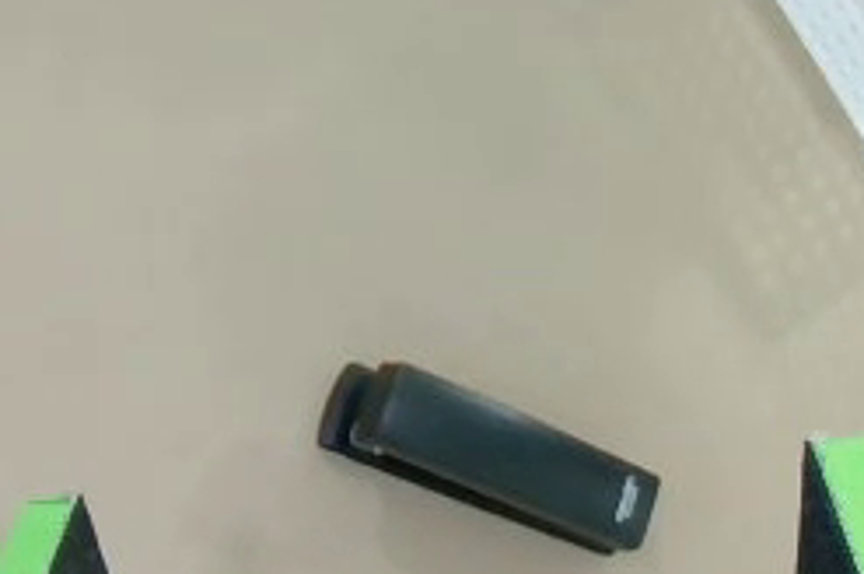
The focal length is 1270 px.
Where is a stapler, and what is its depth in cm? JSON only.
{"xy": [487, 463], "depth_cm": 41.1}
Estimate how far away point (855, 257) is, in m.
0.512
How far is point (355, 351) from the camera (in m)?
0.460
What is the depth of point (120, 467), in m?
0.431
